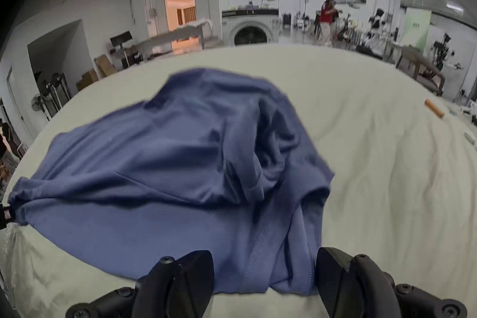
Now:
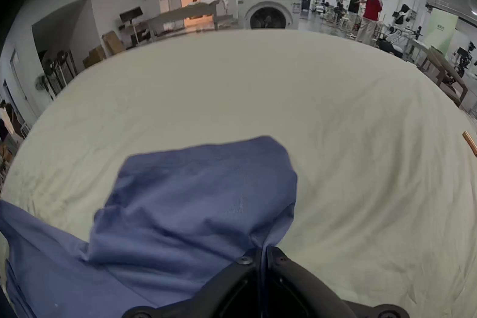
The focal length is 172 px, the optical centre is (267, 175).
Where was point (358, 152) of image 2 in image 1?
[310, 105]
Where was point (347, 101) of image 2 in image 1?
[305, 82]
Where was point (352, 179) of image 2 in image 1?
[304, 117]
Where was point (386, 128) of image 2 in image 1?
[336, 94]
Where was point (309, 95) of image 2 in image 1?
[277, 81]
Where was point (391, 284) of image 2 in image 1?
[345, 173]
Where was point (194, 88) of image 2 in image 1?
hidden
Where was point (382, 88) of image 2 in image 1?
[339, 74]
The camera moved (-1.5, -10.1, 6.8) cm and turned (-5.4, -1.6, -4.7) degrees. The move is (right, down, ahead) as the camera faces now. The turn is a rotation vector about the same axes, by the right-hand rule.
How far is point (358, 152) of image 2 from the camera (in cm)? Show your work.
Match in image 1: (310, 105)
Lens distortion: too large to triangulate
Depth by eye ~ 17.1 cm
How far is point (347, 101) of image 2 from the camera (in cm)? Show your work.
Match in image 1: (305, 82)
Lens distortion: too large to triangulate
Depth by eye ~ 22.6 cm
